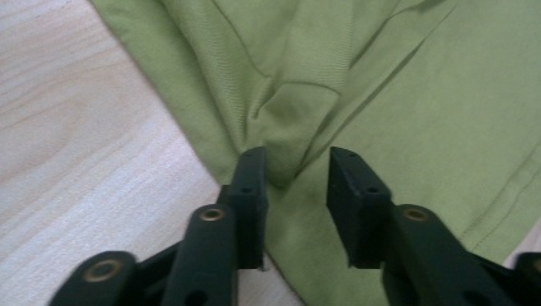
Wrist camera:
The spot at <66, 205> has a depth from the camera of 0.095 meters.
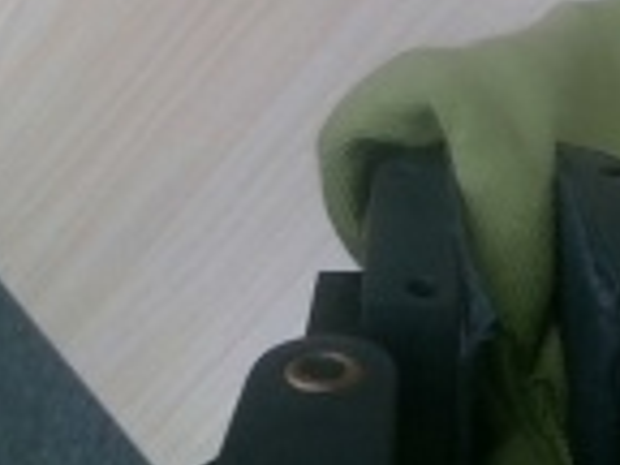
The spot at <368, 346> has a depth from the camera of 0.076 meters.
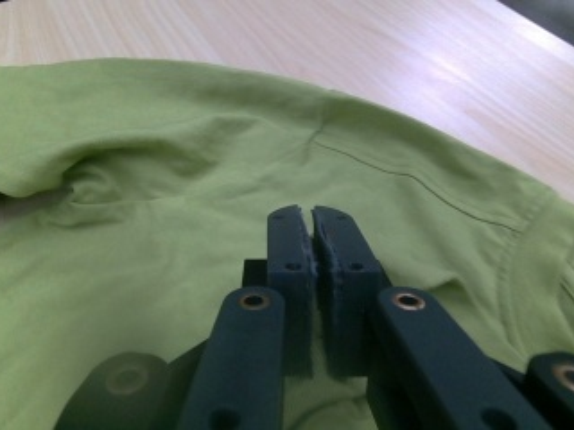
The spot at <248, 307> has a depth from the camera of 0.071 meters.
